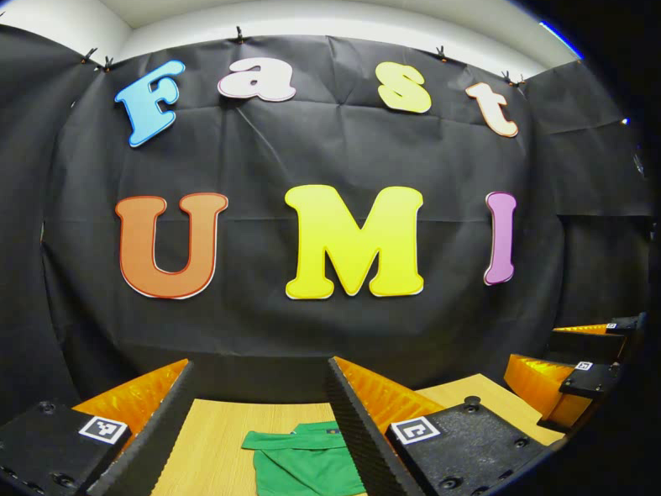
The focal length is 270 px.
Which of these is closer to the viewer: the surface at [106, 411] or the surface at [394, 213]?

surface at [106, 411]

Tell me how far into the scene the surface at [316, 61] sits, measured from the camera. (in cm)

66

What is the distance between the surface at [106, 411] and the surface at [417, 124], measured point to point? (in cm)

88

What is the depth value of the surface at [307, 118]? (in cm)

64

